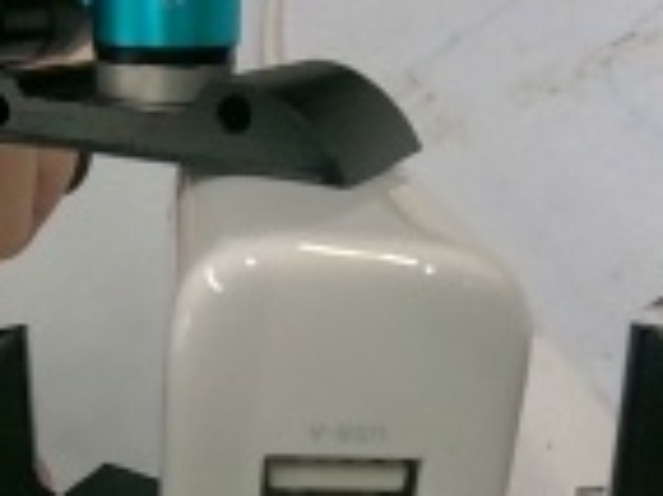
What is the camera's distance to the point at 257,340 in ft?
0.274

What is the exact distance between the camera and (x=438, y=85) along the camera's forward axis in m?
0.438

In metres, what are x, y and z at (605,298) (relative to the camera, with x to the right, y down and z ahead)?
(0.088, 0.017, 0.340)

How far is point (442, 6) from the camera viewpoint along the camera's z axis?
469 millimetres

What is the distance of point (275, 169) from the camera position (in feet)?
0.330

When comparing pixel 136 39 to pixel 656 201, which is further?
pixel 656 201

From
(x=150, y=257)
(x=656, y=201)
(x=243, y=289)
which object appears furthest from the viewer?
(x=150, y=257)

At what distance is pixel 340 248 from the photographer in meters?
0.084

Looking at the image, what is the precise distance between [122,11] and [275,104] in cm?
2.0

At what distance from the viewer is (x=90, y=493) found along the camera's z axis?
0.131 meters

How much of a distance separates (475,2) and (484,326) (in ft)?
1.300

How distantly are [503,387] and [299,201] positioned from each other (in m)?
0.025

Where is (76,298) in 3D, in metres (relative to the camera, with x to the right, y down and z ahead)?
(-0.115, 0.023, 0.442)

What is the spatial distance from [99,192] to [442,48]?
173 mm

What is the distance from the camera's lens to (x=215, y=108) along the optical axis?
0.327 ft

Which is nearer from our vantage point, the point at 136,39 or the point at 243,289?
the point at 243,289

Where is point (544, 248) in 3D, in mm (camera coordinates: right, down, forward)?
(73, 1, 362)

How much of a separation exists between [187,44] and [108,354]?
0.325m

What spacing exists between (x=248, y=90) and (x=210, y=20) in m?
0.011

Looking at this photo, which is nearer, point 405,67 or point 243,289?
point 243,289

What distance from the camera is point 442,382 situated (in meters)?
0.086

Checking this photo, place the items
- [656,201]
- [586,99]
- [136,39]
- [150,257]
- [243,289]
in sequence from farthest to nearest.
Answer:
[150,257]
[586,99]
[656,201]
[136,39]
[243,289]

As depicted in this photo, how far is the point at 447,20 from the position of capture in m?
0.461
